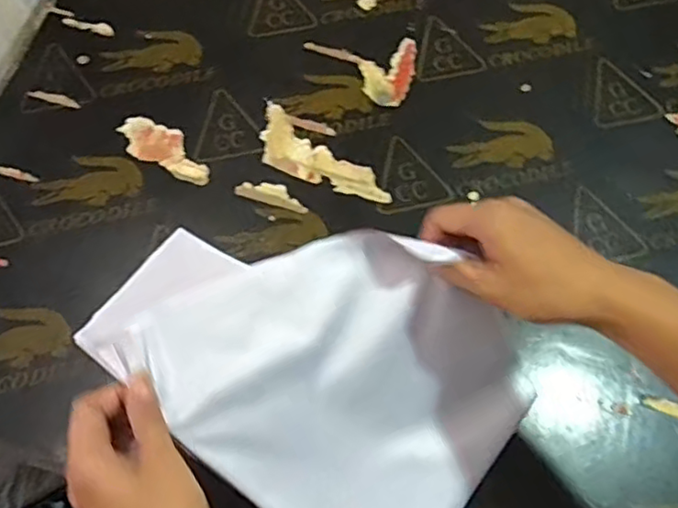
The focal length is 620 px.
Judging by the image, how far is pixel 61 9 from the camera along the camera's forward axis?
69.7 cm

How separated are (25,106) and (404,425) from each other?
50.6cm

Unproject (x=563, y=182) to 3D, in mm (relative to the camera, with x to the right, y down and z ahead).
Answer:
(231, -75, 653)

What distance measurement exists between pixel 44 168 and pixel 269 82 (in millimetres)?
252

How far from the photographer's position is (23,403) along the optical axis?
556 millimetres

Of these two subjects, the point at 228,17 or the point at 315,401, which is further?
the point at 228,17

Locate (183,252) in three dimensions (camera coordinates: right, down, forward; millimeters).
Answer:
(-152, -2, 601)

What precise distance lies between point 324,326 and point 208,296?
91 millimetres

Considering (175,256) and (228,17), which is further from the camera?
(228,17)

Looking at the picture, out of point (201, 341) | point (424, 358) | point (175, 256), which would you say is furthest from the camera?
point (175, 256)

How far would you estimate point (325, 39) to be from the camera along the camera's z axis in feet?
2.31

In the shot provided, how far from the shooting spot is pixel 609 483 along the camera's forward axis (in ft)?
1.81

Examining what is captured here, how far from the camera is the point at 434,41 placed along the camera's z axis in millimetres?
705

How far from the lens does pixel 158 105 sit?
0.66m

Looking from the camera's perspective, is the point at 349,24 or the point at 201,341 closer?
the point at 201,341

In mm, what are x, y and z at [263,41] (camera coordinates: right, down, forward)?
(-87, -242, 700)

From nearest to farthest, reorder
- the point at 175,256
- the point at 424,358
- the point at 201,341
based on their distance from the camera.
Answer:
the point at 201,341
the point at 424,358
the point at 175,256

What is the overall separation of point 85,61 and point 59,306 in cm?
27.7

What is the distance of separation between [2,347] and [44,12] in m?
0.38

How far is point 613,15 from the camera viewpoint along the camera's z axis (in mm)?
740

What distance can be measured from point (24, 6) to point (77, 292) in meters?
0.41

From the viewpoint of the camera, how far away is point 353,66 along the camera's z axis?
69.2 cm

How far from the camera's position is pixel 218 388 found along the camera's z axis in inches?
17.93
